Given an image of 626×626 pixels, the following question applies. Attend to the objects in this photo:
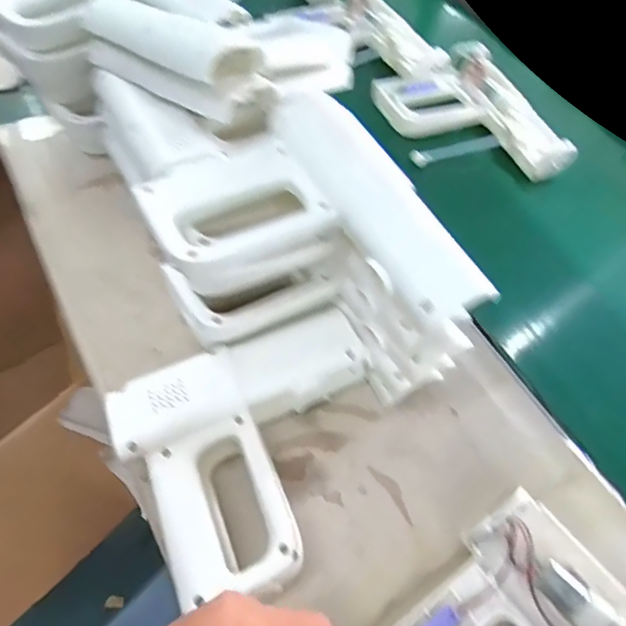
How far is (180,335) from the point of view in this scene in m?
0.51

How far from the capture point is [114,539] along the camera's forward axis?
2.676ft

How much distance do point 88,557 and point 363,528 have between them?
583 millimetres

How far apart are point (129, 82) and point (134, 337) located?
0.787 ft

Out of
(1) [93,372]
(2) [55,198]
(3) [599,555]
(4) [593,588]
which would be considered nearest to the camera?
(4) [593,588]

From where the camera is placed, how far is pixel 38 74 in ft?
1.69

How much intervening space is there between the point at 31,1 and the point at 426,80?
1.543ft

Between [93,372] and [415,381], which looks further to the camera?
[93,372]

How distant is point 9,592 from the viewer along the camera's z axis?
2.394ft

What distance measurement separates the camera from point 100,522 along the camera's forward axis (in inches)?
30.96

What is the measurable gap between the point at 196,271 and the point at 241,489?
180 millimetres

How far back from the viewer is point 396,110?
67.5 centimetres

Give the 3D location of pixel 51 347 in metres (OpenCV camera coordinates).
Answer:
(-0.642, 0.085, 1.265)

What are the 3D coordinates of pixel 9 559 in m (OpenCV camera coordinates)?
(-0.431, 0.350, 0.731)

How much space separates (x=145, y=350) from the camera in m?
0.49

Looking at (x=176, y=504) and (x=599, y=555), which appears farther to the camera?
(x=599, y=555)

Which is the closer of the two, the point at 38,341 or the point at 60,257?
the point at 60,257

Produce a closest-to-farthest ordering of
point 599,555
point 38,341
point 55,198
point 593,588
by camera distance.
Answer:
point 593,588 < point 599,555 < point 55,198 < point 38,341

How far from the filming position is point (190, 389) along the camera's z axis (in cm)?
39.8

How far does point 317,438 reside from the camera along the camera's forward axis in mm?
450

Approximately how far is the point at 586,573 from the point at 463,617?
0.10 metres

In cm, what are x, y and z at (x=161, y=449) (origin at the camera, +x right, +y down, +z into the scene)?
(-11.4, 10.2, 38.6)

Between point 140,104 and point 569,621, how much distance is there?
562 mm
